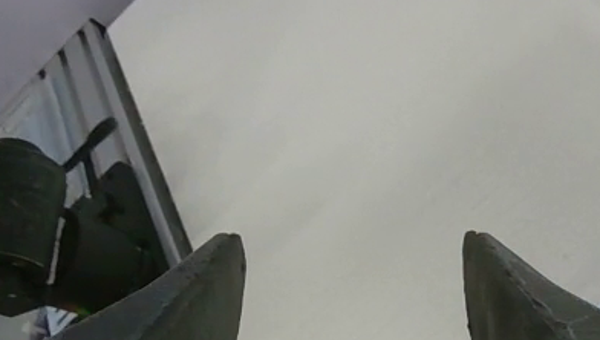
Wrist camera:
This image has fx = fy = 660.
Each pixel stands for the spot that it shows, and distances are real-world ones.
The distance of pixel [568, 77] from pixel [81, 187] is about 388 mm.
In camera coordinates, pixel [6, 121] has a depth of 695 mm.
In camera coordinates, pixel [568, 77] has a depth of 341 mm.
